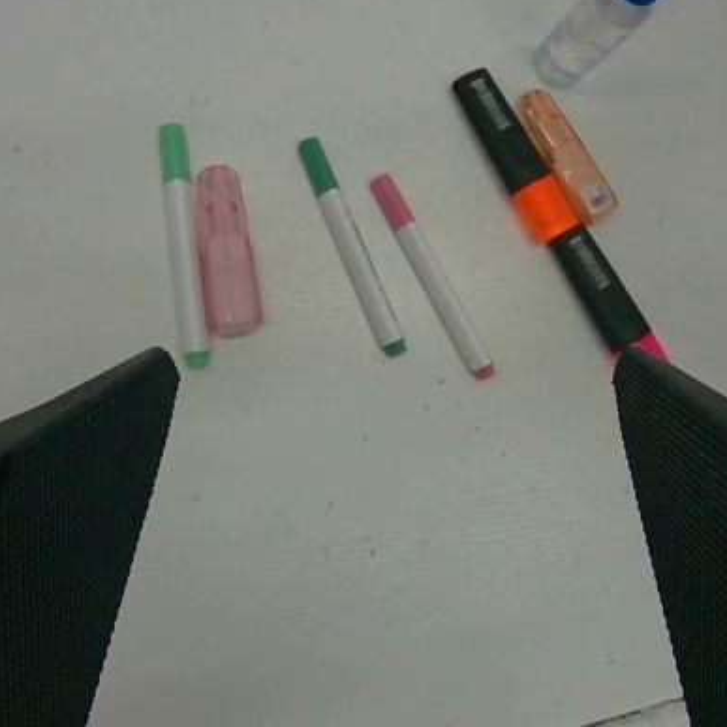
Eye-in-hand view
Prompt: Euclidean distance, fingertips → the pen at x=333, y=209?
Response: about 9.7 inches

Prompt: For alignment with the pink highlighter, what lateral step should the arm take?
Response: 3.6 inches to the left

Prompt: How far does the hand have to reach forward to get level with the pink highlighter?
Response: about 6.9 inches

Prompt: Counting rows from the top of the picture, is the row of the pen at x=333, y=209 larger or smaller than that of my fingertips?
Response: smaller

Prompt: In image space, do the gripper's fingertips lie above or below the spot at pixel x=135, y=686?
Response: above

